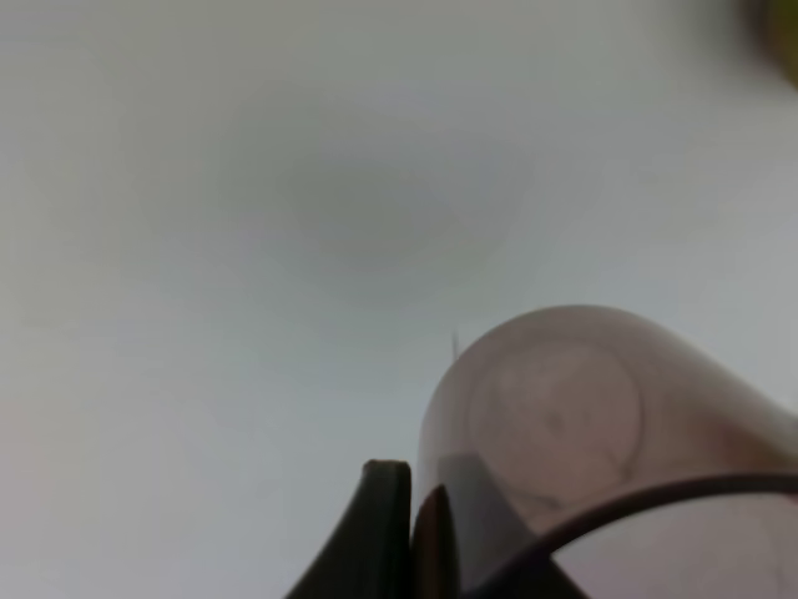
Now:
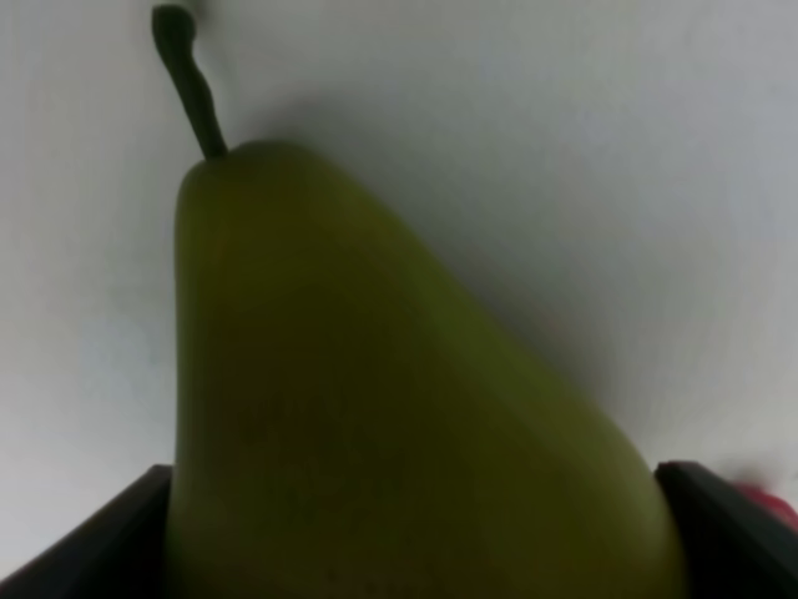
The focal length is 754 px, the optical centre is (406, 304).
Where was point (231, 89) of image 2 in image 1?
out of view
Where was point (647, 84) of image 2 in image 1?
out of view
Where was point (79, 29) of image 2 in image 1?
out of view
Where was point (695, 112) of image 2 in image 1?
out of view
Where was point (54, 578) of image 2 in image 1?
on the gripper
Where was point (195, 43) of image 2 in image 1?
out of view
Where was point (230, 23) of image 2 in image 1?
out of view
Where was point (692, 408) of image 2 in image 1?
out of view
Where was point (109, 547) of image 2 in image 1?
on the gripper
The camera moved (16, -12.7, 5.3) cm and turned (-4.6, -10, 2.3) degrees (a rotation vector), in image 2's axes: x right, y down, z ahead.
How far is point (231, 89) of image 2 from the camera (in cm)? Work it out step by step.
Same point in image 1: out of view, so can't triangulate
Depth ~ 11.3 cm
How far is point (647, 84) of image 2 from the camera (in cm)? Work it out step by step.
Same point in image 1: out of view, so can't triangulate
Depth ~ 11.4 cm
